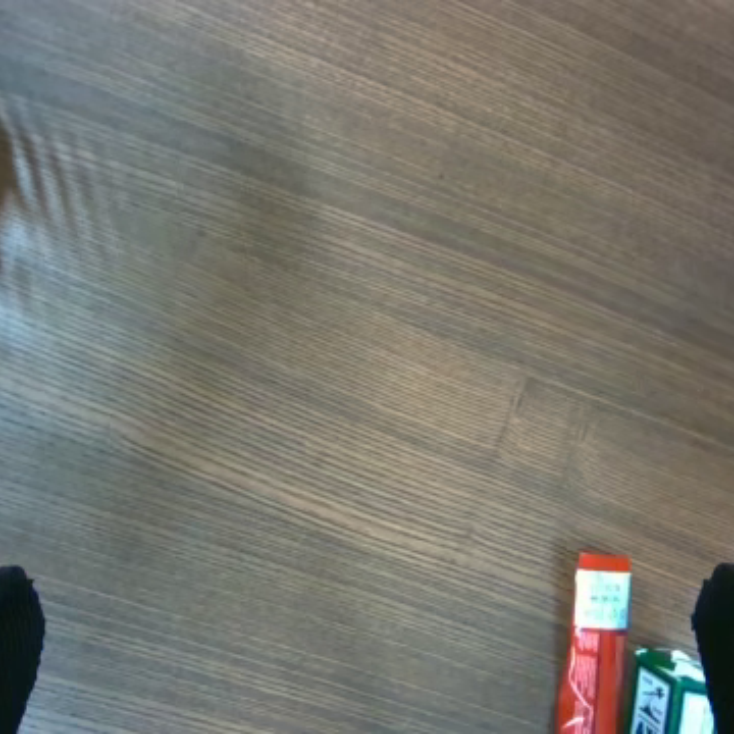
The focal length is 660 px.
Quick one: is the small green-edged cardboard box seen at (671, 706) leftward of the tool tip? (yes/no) No
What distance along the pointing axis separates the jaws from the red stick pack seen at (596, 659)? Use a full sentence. In the gripper's forward direction, the gap from the tips to the red stick pack seen at (596, 659) measures 14.0 cm.
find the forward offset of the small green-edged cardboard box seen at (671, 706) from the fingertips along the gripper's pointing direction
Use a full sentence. In the gripper's forward direction, the gap from the tips to the small green-edged cardboard box seen at (671, 706) measures 11.3 cm.
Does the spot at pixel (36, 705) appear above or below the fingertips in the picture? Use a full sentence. The spot at pixel (36, 705) appears below the fingertips in the picture.
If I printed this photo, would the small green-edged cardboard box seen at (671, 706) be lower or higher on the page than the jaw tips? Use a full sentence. In the photo, the small green-edged cardboard box seen at (671, 706) appears lower than the jaw tips.
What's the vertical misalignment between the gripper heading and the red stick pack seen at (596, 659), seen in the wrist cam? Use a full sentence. From the hand camera's perspective, the red stick pack seen at (596, 659) is offset from the gripper centerline by 17.8 cm down.
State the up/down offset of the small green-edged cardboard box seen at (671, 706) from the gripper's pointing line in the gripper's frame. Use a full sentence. Aligning the fingers with the small green-edged cardboard box seen at (671, 706), as seen in the wrist camera, takes a vertical move of 17.5 cm down.
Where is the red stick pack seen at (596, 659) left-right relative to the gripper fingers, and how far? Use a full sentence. Taken left-right from the claw, the red stick pack seen at (596, 659) is located 10.2 cm to the right.
